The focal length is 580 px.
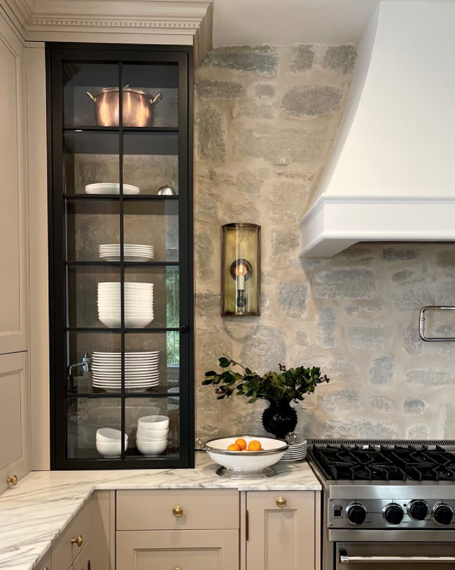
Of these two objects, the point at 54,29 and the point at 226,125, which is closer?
the point at 54,29

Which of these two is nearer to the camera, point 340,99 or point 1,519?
point 1,519

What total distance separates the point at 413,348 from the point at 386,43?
135 centimetres

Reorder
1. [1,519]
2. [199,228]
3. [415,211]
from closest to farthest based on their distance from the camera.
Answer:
1. [1,519]
2. [415,211]
3. [199,228]

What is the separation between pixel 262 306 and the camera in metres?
2.73

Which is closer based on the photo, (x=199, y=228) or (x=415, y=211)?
(x=415, y=211)

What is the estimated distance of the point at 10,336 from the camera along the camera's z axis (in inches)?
82.3

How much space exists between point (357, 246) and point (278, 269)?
1.26 ft

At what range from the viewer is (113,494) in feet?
7.02

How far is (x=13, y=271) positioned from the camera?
215 cm

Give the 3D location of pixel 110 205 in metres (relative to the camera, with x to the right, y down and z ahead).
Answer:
(-0.47, -0.32, 2.35)

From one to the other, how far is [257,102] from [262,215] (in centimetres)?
53

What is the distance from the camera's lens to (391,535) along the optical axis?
2.08 meters

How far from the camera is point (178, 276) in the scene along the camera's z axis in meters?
2.36

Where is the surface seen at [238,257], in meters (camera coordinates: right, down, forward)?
(0.05, -0.13, 2.69)

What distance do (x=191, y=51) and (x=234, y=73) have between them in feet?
1.47

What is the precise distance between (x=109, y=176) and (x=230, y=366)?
1.02 m

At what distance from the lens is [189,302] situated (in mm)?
2350

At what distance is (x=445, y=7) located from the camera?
7.45 feet

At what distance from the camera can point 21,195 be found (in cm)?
225

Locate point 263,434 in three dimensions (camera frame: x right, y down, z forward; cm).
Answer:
(17, 70, 272)

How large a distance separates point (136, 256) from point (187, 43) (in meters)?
0.88

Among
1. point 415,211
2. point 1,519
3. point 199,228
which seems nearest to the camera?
point 1,519
